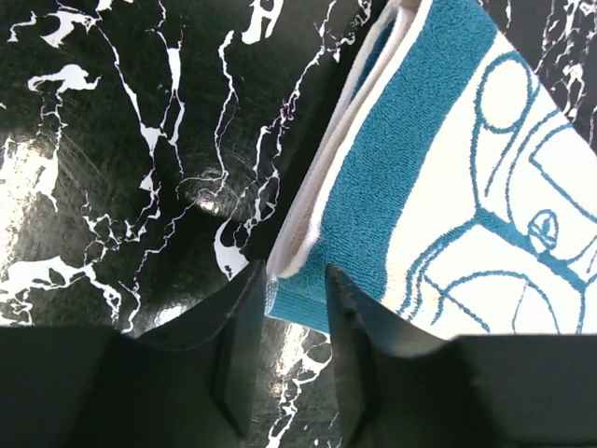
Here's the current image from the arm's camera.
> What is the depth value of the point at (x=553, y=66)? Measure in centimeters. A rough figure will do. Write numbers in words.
Twenty-six centimetres.
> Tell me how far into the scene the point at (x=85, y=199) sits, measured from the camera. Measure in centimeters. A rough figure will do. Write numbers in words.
Fifteen centimetres.
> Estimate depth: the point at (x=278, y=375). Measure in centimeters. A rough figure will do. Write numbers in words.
Twenty centimetres.
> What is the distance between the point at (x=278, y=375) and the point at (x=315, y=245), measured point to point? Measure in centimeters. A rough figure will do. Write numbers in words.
Nine centimetres.
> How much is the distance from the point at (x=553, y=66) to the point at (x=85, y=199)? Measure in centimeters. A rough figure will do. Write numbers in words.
Thirty-two centimetres.
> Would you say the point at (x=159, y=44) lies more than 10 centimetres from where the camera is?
Yep.
